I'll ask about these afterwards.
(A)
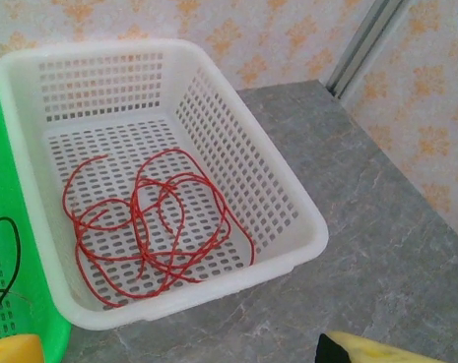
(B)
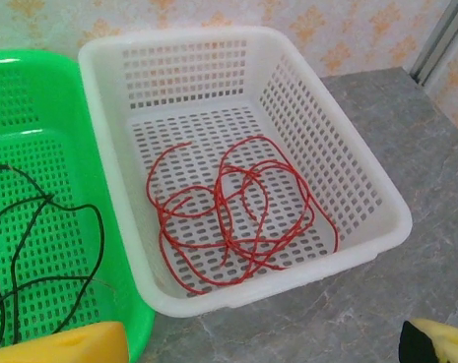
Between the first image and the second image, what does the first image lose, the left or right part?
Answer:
Left
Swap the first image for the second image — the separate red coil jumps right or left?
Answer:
Right
